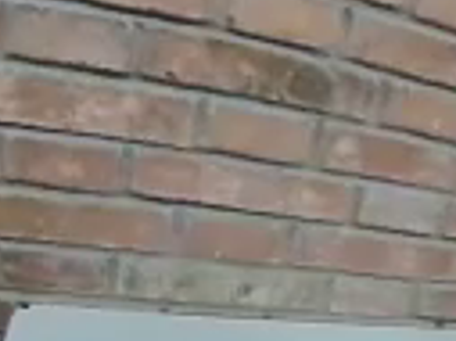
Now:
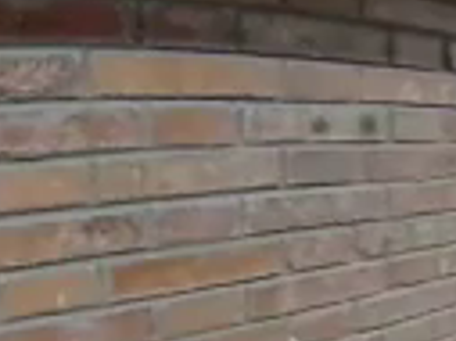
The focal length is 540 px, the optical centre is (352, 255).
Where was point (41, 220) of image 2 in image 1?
[453, 41]
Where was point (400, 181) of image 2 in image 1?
out of view
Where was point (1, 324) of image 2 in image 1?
[376, 127]
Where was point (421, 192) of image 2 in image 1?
out of view
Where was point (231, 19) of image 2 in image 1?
out of view
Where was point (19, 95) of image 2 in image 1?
out of view
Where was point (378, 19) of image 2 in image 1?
out of view
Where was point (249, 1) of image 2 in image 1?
out of view
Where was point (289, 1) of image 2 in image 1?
out of view
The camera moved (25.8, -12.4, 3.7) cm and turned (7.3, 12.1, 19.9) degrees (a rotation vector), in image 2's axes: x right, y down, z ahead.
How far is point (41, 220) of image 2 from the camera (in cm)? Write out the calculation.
In image 1: (453, 41)
Lens distortion: too large to triangulate
Estimated depth: about 54.3 cm
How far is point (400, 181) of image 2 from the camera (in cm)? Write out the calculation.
In image 1: out of view, so can't triangulate
Estimated depth: about 84.9 cm
